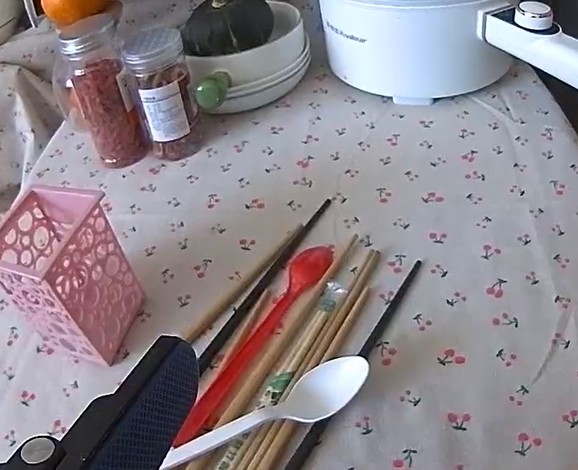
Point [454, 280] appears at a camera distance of 34.9 centimeters.
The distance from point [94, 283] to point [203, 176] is 18.2 centimeters.
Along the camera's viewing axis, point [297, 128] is 51.2 centimeters out.
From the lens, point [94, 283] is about 32.9 centimeters away.
